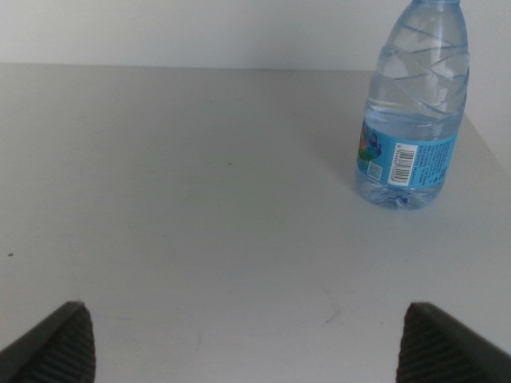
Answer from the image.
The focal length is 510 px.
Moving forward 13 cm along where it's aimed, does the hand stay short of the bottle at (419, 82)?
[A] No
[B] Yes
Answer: [B]
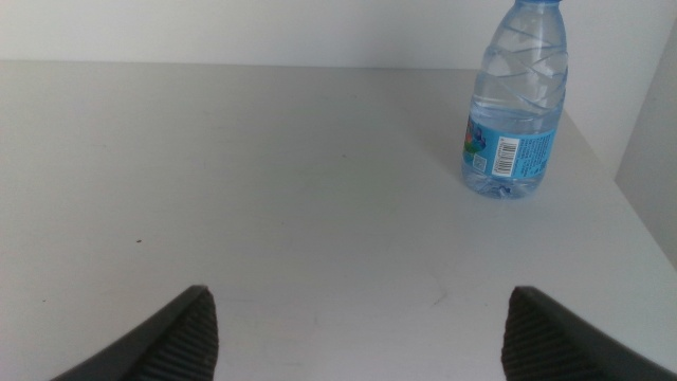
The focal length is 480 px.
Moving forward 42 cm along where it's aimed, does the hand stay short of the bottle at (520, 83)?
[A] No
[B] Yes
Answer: [A]
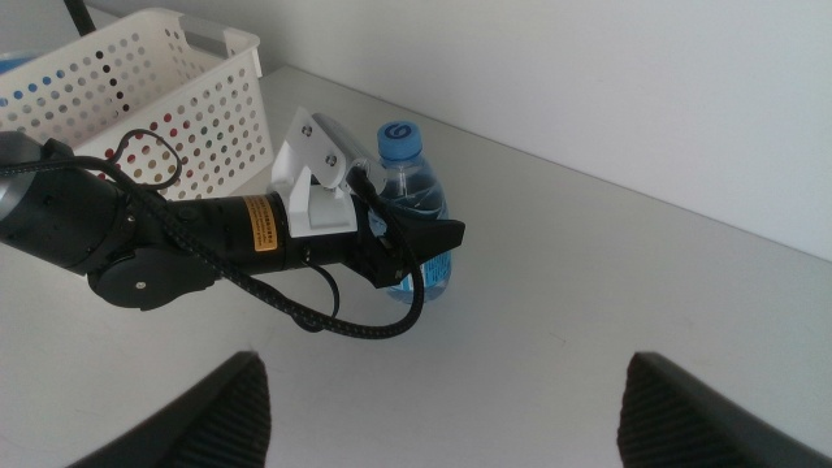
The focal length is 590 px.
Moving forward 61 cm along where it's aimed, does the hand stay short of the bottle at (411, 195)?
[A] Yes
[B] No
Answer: [B]
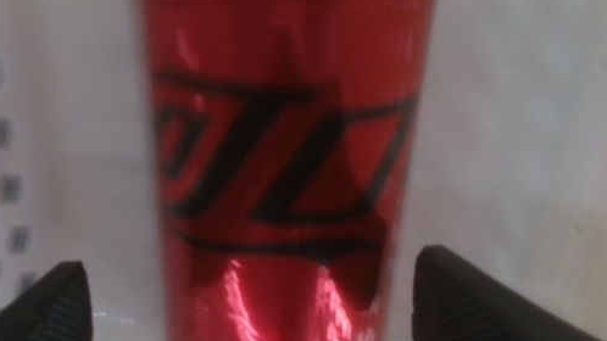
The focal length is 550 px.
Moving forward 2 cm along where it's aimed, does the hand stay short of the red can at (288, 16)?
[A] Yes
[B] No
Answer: [A]
